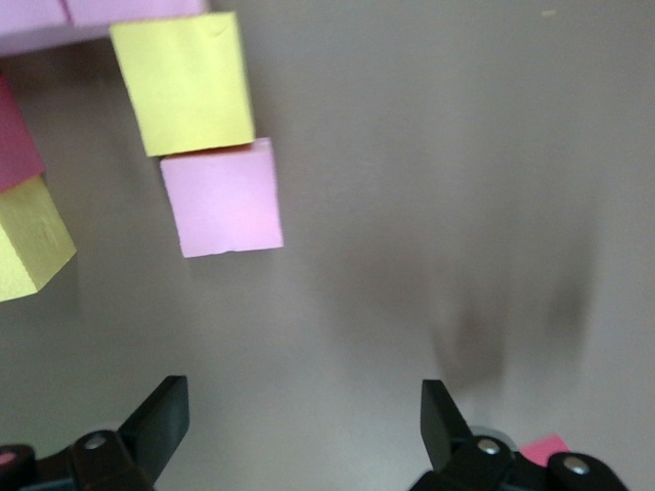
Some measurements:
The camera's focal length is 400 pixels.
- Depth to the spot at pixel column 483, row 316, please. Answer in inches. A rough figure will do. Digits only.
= 15
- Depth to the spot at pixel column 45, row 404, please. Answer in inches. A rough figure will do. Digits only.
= 13
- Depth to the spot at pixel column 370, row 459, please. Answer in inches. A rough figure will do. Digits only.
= 17
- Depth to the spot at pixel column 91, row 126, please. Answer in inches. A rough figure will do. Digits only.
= 10
